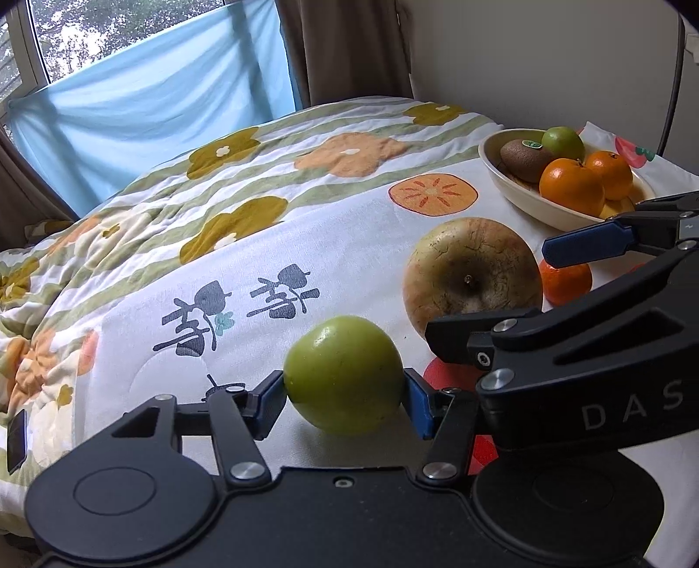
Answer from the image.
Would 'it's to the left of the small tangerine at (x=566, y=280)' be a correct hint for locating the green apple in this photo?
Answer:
yes
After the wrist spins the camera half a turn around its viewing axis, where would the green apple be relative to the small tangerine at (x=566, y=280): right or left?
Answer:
right
